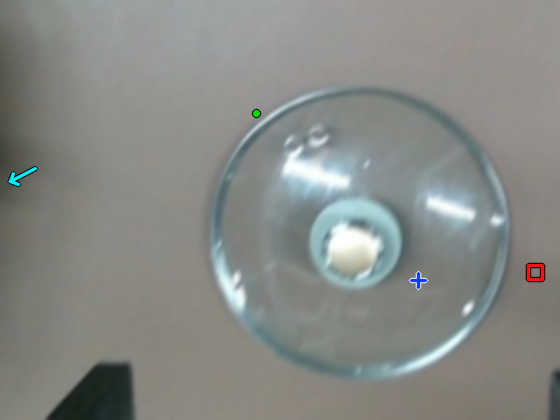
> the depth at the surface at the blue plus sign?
57.8 cm
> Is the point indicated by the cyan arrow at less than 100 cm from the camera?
Yes
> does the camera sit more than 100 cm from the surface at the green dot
No
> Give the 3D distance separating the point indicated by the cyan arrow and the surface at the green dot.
21.1 cm
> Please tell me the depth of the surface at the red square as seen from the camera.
56.2 cm
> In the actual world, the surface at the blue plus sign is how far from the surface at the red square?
9.6 cm
